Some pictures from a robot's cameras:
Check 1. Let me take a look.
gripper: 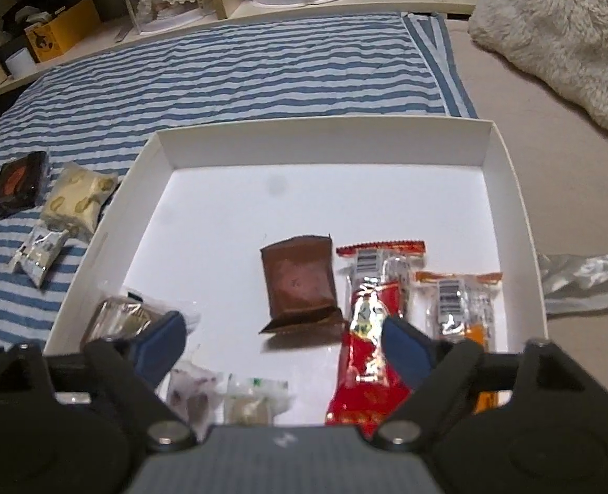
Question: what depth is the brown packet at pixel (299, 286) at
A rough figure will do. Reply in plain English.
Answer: Seen from the camera, the brown packet at pixel (299, 286) lies at a depth of 27cm.

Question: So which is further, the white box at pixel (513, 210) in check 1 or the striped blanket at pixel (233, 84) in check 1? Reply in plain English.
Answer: Of the white box at pixel (513, 210) in check 1 and the striped blanket at pixel (233, 84) in check 1, the one farther from the camera is the striped blanket.

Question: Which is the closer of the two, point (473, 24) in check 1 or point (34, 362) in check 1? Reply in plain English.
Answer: When point (473, 24) in check 1 and point (34, 362) in check 1 are compared by distance to the camera, the closer is point (34, 362) in check 1.

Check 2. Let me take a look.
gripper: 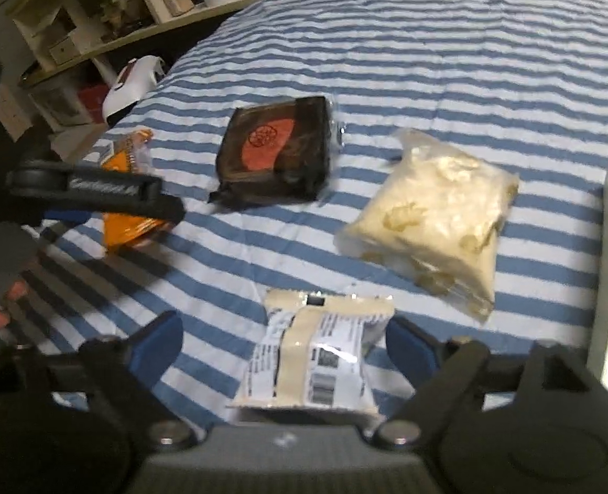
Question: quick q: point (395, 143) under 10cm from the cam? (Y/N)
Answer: N

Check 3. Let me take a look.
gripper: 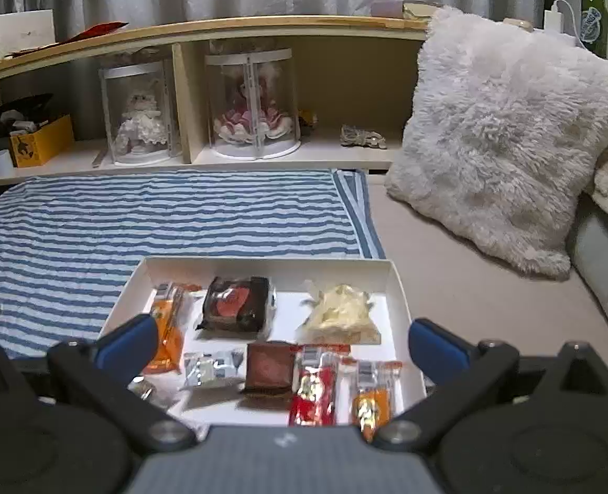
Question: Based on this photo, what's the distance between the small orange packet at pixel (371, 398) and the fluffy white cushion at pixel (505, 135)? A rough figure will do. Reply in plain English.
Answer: Between the small orange packet at pixel (371, 398) and the fluffy white cushion at pixel (505, 135), the distance is 40cm.

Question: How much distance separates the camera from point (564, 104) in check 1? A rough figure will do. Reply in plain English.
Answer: The distance from the camera to point (564, 104) in check 1 comes out to 38cm.

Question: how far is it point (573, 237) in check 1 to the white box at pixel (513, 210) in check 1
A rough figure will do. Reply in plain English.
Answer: The distance of point (573, 237) in check 1 from the white box at pixel (513, 210) in check 1 is about 10cm.

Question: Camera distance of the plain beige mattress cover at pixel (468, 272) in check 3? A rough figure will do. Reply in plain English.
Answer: The photo places the plain beige mattress cover at pixel (468, 272) in check 3 at a depth of 54cm.

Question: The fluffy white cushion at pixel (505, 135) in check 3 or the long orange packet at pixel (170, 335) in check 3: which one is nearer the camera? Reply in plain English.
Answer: In the comparison between the fluffy white cushion at pixel (505, 135) in check 3 and the long orange packet at pixel (170, 335) in check 3, the closer to the camera is the long orange packet.

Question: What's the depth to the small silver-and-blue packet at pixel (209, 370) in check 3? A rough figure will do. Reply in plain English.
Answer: In camera coordinates, the small silver-and-blue packet at pixel (209, 370) in check 3 has a depth of 36cm.

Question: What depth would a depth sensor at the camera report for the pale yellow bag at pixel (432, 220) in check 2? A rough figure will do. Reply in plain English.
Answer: The pale yellow bag at pixel (432, 220) in check 2 has a depth from the camera of 18cm.

